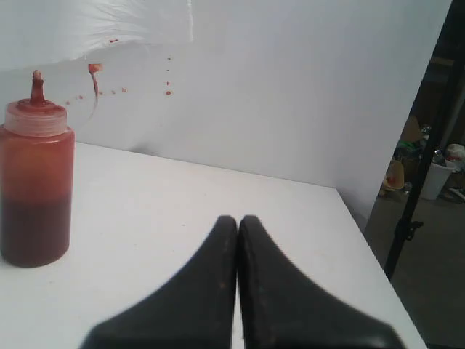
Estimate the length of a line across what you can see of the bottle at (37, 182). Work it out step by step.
Actual size ≈ 21.2 cm
Edges: (37, 70), (37, 266)
Size in pixels = 266 - 70 = 196 px
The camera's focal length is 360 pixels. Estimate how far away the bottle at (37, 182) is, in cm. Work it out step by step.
Depth = focal length × actual size / size in pixels = 360 × 21.2 / 196 = 38.9 cm
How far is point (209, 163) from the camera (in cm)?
74.6
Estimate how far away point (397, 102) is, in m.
0.66
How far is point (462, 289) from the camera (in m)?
1.83
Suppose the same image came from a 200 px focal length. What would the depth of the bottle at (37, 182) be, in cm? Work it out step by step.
Depth = focal length × actual size / size in pixels = 200 × 21.2 / 196 = 21.6 cm
